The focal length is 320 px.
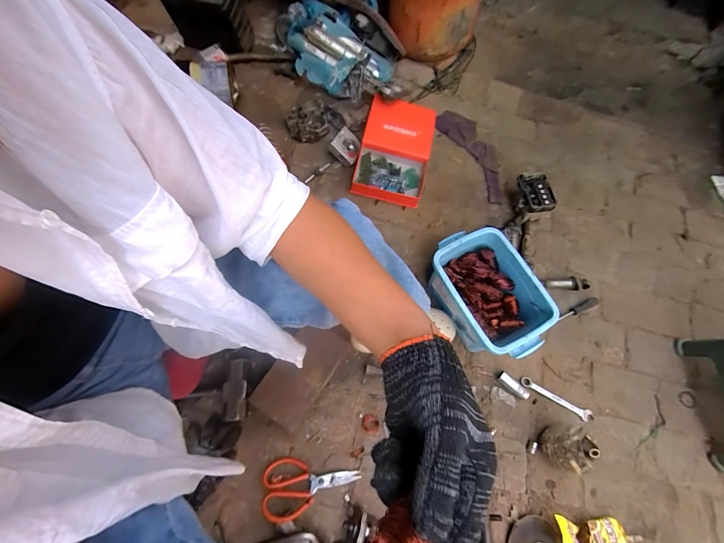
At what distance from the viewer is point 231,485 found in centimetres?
69.3

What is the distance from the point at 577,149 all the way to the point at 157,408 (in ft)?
4.416

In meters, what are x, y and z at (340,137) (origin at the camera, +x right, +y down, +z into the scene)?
(-0.064, -0.409, 0.986)

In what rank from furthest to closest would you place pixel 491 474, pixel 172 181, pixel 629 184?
pixel 629 184, pixel 172 181, pixel 491 474

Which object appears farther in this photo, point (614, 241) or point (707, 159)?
point (707, 159)

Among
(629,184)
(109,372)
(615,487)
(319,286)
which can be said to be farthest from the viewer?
(629,184)

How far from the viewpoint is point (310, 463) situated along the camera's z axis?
2.294ft

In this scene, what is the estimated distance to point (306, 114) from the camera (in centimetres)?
104.4

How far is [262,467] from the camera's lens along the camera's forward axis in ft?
2.285

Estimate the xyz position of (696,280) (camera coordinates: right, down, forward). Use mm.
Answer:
(935, 25, 905)

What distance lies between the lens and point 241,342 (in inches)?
16.57

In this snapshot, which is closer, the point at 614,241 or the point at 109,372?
the point at 109,372

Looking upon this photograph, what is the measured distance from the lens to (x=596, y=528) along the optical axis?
65.8 cm

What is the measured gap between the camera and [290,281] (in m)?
0.395

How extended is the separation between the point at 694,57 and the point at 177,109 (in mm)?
1709

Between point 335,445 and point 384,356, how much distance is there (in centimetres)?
55.2

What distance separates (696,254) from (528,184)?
52.5 centimetres

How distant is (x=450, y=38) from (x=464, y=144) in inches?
13.67

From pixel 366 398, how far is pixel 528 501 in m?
0.401

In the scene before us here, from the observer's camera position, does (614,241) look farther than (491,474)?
Yes

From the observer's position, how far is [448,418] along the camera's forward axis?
20.1 cm

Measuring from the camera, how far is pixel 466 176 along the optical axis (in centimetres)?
102.8

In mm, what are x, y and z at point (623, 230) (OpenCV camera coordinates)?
(786, -122, 970)
